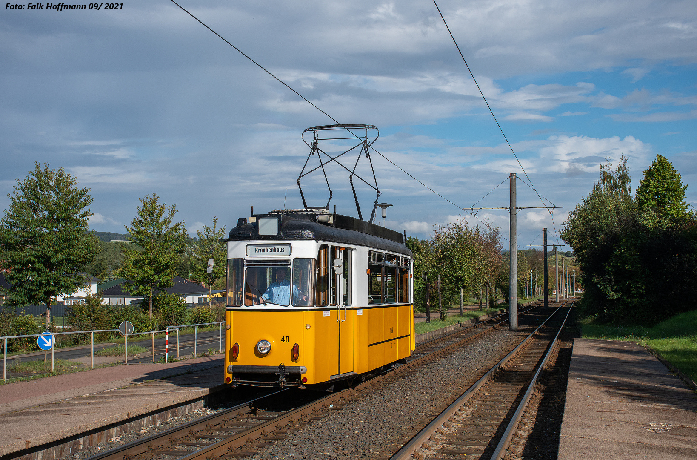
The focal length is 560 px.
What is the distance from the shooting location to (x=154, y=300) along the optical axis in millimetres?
37781

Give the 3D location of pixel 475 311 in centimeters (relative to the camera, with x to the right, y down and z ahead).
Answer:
(1096, 703, 4797)

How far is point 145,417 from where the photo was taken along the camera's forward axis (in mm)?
8773

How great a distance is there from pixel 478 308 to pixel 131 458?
53413 mm

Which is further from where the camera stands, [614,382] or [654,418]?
[614,382]

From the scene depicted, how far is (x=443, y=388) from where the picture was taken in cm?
1198

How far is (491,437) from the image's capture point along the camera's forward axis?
807cm

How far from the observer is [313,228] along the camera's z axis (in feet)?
30.9

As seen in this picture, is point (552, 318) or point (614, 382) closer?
point (614, 382)

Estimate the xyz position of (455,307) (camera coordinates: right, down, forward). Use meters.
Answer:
(11.29, 8.22, 58.88)

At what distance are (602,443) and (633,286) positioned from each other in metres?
23.5

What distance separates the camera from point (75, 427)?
735 centimetres

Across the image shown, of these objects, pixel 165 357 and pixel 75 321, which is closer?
pixel 165 357

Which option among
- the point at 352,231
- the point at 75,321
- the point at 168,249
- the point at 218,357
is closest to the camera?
the point at 352,231

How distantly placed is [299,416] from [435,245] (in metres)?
28.6

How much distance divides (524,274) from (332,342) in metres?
68.4

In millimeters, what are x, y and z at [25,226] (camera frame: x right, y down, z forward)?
(-17197, -193, 29625)

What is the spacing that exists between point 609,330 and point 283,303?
2126cm

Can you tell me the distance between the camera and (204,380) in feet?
37.8

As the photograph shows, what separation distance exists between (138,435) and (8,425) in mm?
1733

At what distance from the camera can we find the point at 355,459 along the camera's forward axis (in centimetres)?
693

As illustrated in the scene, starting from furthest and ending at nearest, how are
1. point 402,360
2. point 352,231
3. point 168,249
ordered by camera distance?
point 168,249 → point 402,360 → point 352,231

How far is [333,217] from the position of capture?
1041cm
